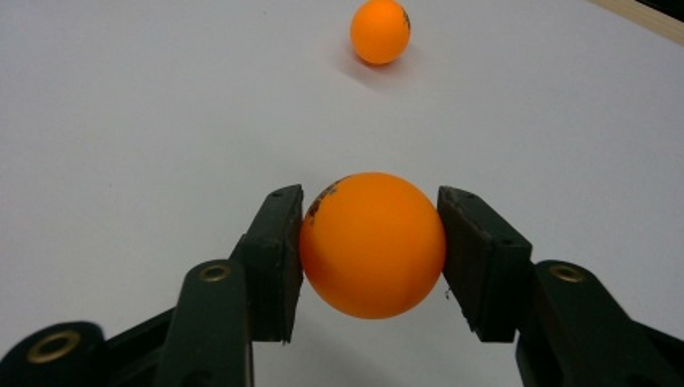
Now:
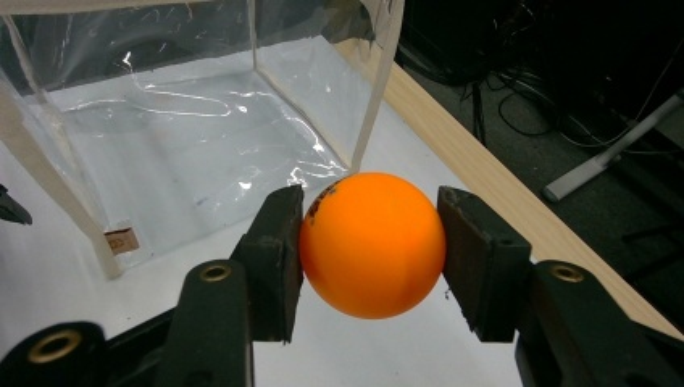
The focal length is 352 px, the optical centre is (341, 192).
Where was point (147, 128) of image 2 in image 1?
out of view
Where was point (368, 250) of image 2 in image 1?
moved
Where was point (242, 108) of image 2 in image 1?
out of view
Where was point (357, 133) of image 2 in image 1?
out of view
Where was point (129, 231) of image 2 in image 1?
out of view
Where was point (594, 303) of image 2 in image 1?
on the gripper
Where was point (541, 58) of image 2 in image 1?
out of view
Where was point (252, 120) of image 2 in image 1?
out of view
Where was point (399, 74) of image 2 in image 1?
out of view
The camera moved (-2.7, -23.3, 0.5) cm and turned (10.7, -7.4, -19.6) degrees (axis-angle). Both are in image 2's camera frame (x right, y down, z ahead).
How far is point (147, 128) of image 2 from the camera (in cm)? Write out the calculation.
Same point in image 1: out of view, so can't triangulate
Depth ≈ 37.0 cm
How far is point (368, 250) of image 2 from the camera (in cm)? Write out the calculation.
Same point in image 1: it moved, so can't triangulate
Depth ≈ 7.8 cm
